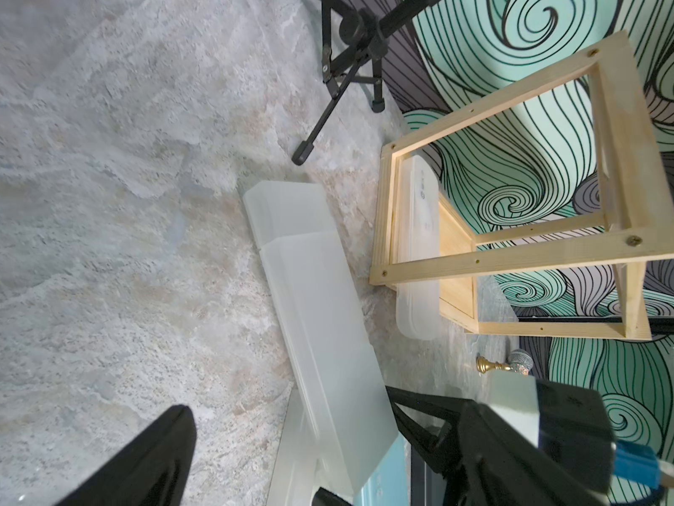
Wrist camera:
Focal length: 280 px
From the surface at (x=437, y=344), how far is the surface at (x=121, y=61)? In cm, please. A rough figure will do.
The distance is about 46cm.
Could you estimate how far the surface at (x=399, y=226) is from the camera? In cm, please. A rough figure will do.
It's about 34cm away.
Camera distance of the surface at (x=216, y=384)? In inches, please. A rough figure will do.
The surface at (x=216, y=384) sits about 7in away.
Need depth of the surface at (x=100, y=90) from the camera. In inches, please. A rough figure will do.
Approximately 6in.
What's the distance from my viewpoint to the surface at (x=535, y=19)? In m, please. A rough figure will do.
Approximately 0.35m.
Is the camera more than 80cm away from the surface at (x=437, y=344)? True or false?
false
